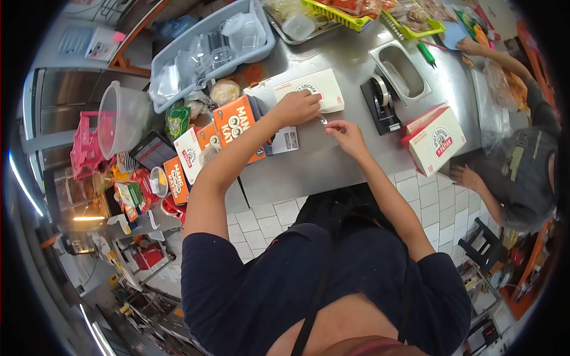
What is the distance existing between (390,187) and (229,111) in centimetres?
43.1

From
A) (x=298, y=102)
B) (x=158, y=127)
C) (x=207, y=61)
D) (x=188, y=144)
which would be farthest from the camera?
(x=158, y=127)

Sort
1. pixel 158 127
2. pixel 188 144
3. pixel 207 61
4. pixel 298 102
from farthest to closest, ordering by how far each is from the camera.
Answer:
pixel 158 127, pixel 188 144, pixel 207 61, pixel 298 102

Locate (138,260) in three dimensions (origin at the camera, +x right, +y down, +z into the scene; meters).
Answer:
(-2.339, 1.336, 1.852)

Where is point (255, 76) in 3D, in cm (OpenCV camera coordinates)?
(-11.2, -32.0, 52.9)

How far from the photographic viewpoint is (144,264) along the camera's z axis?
1736 millimetres

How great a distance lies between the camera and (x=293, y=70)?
508 mm

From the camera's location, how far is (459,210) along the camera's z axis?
3.820 ft

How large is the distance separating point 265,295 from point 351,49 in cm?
71.2

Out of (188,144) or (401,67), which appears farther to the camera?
(188,144)

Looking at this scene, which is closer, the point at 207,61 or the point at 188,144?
the point at 207,61

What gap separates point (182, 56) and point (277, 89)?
46.4cm

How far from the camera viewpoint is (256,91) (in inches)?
21.43

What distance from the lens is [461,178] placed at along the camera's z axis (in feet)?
1.467

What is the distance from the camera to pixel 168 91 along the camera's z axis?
0.529 m

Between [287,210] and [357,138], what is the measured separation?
1.052 metres

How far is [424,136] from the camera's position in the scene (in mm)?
350

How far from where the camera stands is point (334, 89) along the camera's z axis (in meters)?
0.440

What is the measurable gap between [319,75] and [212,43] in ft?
1.380

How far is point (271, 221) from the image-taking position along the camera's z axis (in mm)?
1488

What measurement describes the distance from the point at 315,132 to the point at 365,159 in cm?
24.8

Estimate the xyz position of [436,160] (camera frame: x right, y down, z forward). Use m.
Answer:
(0.370, -0.036, 0.349)
